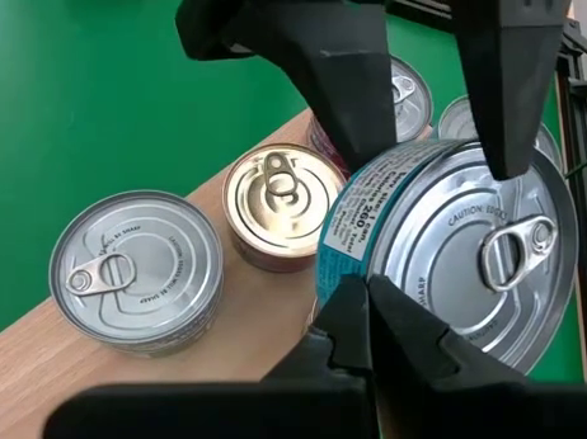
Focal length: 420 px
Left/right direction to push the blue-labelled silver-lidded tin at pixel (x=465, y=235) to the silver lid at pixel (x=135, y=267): left.
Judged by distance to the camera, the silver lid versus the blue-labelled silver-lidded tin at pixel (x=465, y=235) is farther.
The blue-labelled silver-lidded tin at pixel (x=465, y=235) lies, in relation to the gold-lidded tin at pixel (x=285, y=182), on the right side of it in the image.
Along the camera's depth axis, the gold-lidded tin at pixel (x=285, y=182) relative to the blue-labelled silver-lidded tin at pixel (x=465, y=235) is farther.
